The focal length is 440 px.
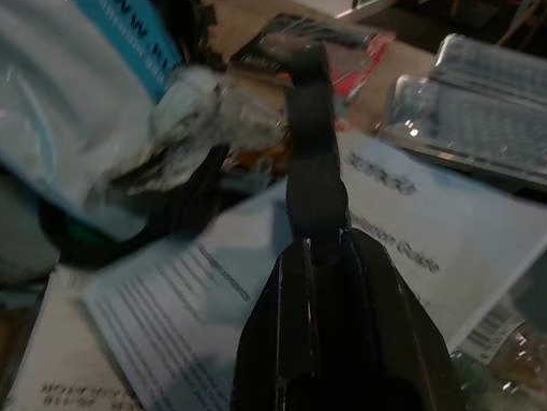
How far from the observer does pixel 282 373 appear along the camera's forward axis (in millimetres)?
64

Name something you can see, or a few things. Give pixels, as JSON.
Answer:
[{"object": "printed leaflet", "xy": [420, 221]}]

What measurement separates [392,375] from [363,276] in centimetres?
2.0

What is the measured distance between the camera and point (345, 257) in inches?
3.57

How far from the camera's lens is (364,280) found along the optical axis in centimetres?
7.7

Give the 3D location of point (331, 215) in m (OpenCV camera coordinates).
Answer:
(0.015, 0.002, 0.115)

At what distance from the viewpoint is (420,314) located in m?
0.074

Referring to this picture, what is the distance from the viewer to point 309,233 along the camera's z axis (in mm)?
111

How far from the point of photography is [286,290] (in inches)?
3.06

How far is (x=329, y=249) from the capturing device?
0.338 ft

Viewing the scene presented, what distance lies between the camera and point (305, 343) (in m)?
0.068

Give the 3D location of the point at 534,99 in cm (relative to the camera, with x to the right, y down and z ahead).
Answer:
(23.2, -9.4, 37.3)
